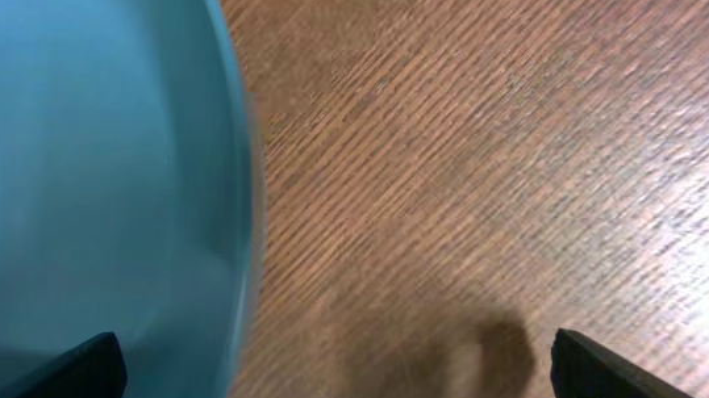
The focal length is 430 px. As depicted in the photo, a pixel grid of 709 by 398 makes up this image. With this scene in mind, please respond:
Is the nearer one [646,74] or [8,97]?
[646,74]

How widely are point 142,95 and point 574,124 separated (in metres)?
0.120

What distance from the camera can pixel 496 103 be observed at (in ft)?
0.370

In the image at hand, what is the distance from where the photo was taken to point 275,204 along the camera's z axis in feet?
0.394

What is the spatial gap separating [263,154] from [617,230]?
3.66 inches

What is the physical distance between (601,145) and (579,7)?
0.036 meters

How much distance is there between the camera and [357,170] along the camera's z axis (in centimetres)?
11.7

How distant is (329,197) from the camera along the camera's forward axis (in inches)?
4.64

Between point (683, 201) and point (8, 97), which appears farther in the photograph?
point (8, 97)

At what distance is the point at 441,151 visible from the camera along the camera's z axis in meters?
0.114

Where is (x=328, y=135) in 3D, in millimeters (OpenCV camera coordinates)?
(-8, -18, 119)

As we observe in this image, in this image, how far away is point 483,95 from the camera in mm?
113

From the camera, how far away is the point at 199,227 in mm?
120

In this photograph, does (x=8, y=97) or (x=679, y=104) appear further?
(x=8, y=97)

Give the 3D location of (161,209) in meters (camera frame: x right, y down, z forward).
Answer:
(-0.057, 0.003, 0.122)

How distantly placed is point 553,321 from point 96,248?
13.0 centimetres

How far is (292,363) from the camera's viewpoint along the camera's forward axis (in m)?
0.116

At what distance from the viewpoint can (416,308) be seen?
112mm

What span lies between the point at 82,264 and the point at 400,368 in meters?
0.100

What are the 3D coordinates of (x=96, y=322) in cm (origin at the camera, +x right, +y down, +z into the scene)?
(-7.9, 3.8, 12.4)

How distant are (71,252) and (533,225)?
13.4cm
